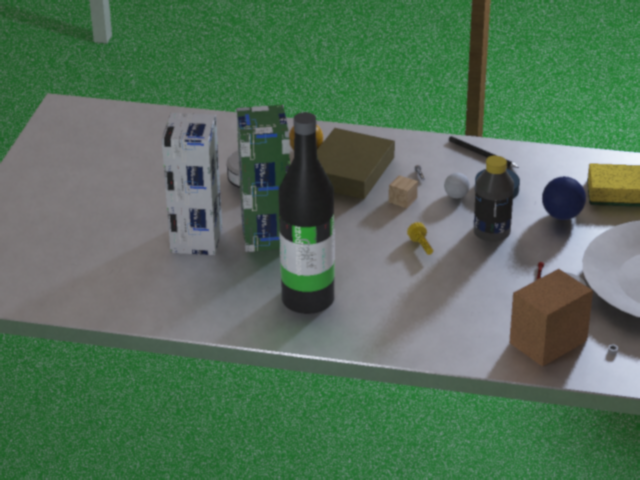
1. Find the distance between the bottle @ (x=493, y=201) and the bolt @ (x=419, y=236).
About 0.12 m.
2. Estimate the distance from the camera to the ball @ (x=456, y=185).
It's 2.50 m away.
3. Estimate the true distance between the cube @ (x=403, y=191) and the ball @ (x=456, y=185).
roughly 0.08 m
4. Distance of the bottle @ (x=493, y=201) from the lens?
Its depth is about 2.39 m.
